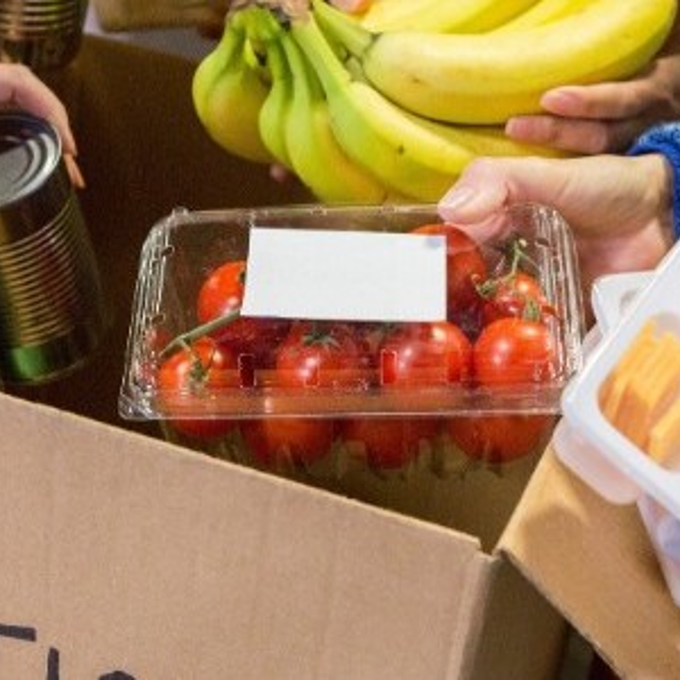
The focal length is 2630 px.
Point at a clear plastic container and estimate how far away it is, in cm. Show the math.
Pixel: (357, 338)
Endpoints: (130, 338), (579, 338)
Span in the image = 579 - 130 = 449 px
Real span ≈ 18.6 cm
Distance = focal length · real span / span in the image = 2630 · 18.6 / 449 = 108.9 cm
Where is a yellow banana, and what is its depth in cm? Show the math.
Pixel: (320, 141)
Endpoints: (279, 37), (350, 202)
Span in the image = √((350 - 279)² + (202 - 37)²) = 180 px
Real span ≈ 8.4 cm
Distance = focal length · real span / span in the image = 2630 · 8.4 / 180 = 122.7 cm
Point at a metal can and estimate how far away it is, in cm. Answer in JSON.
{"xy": [28, 243], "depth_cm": 118.0}
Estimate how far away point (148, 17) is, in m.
1.403
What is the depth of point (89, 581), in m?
1.029
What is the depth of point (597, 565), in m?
0.966
